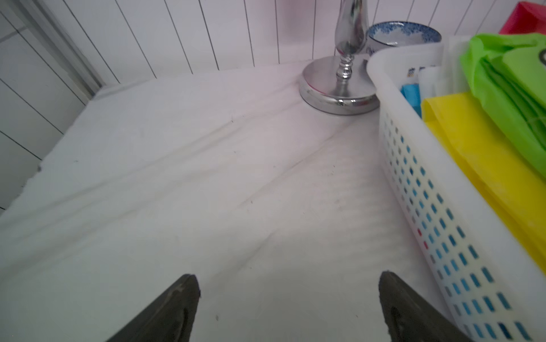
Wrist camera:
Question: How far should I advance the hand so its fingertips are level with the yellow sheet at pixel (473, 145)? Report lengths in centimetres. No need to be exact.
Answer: 7

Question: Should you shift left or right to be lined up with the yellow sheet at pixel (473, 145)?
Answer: right

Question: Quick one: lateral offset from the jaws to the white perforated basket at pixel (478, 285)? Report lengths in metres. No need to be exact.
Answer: 0.11 to the right

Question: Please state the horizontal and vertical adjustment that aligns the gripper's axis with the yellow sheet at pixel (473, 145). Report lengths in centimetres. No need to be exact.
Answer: 14 to the right, 4 up

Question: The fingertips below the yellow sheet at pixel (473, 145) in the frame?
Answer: yes

